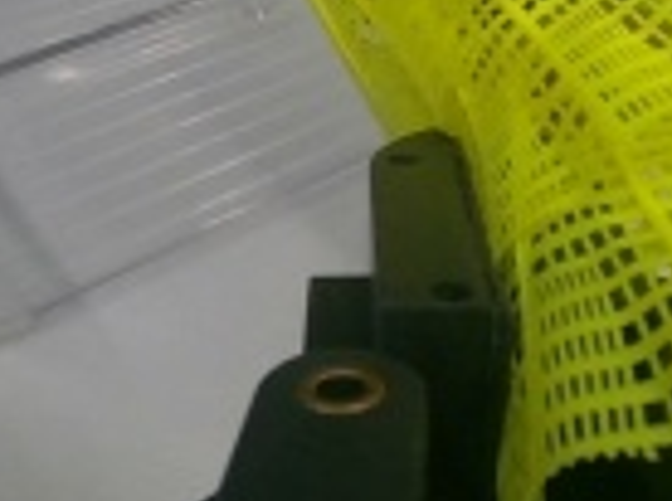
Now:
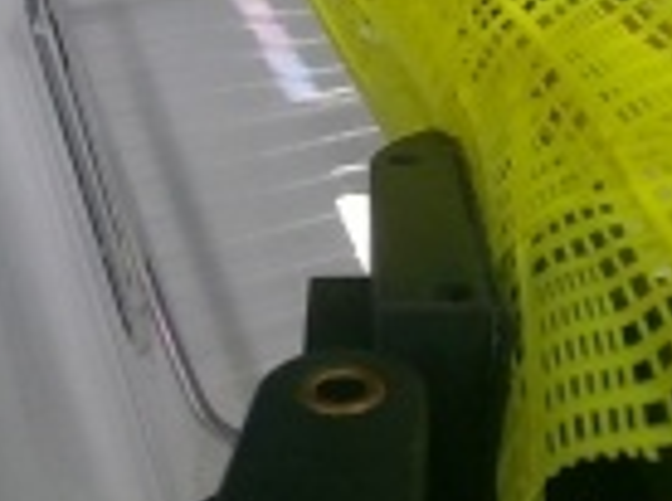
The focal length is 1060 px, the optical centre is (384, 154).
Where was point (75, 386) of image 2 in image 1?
out of view
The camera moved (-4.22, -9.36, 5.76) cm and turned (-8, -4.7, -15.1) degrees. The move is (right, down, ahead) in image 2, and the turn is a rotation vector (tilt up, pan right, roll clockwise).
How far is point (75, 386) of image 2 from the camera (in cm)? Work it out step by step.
In image 1: out of view, so can't triangulate
Depth by eye ≈ 21.4 cm
